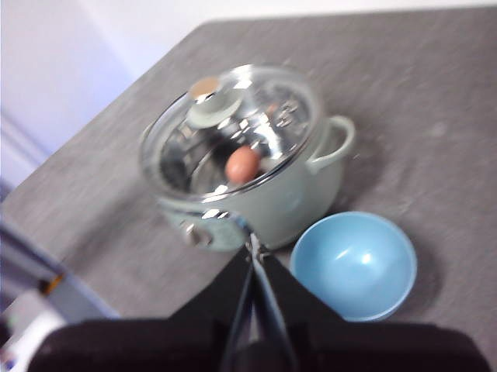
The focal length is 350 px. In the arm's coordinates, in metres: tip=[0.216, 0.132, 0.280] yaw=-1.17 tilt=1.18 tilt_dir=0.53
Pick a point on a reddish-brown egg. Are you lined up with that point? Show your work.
Reddish-brown egg: at (241, 165)
Spot straight below the gripper: below the image
Offset right in the image ≈ -0.069 m
Offset up in the image ≈ 0.264 m
Image right, in the arm's axes = (cos(yaw), sin(yaw)) = (cos(-1.17), sin(-1.17)) = (0.390, -0.921)
Image up, in the arm's axes = (-sin(yaw), cos(yaw)) = (0.921, 0.390)
Move = offset right × image right + offset up × image up = -0.069 × (0.390, -0.921) + 0.264 × (0.921, 0.390) = (0.216, 0.167) m
New position = tip + move = (0.216, 0.132) + (0.216, 0.167) = (0.432, 0.299) m
Distance to move = √(0.216² + 0.167²) = 0.273 m
Lined up (within 0.02 m)? 0.273 ≥ 0.02, so no
